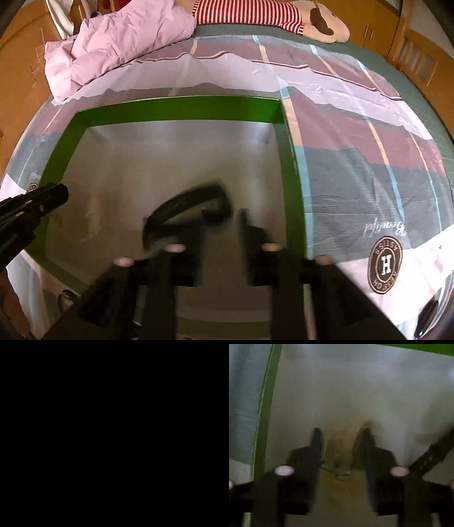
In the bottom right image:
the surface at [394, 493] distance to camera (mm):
80
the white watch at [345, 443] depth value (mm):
202
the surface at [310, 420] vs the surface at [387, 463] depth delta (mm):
108
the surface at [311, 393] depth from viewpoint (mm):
212
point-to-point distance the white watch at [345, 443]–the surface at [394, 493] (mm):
125
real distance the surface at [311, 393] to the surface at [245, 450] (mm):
93
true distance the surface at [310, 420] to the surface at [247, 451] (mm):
71
